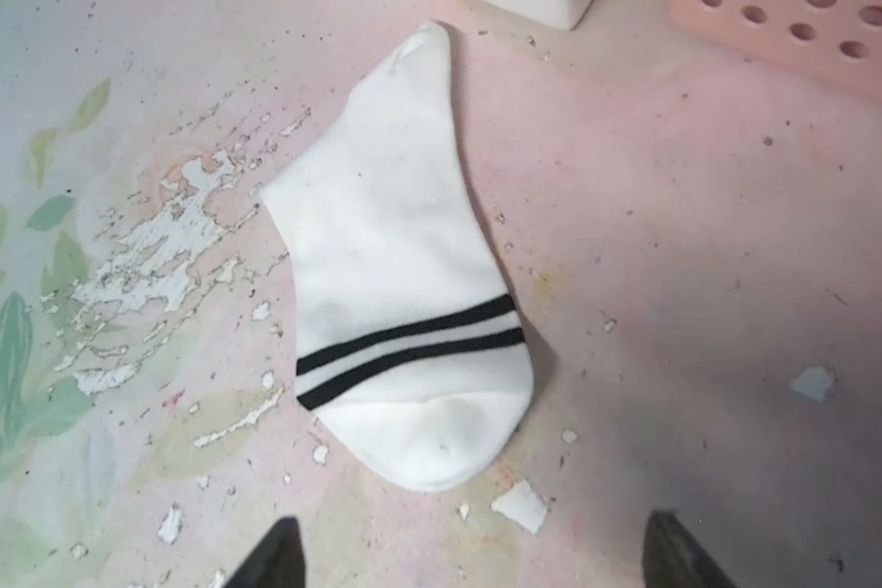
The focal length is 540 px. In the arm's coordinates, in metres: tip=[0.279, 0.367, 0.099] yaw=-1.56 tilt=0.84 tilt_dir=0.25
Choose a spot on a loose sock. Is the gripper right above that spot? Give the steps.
Loose sock: at (398, 261)
Spot straight below the gripper: (529, 491)
Offset right in the image: about -0.045 m
Offset up in the image: about 0.072 m
Image right, in the arm's axes = (cos(yaw), sin(yaw)) = (cos(-1.56), sin(-1.56)) = (0.011, -1.000)
Image up, in the arm's axes = (-sin(yaw), cos(yaw)) = (1.000, 0.011)
Move = offset right * image right + offset up * image up = -0.045 * (0.011, -1.000) + 0.072 * (1.000, 0.011) = (0.072, 0.046) m
Target = tip + move = (0.279, 0.367) + (0.072, 0.046) = (0.351, 0.413) m
Distance to move = sqrt(0.072^2 + 0.046^2) = 0.085 m
Lined up (within 0.02 m)? 0.085 >= 0.02, so no
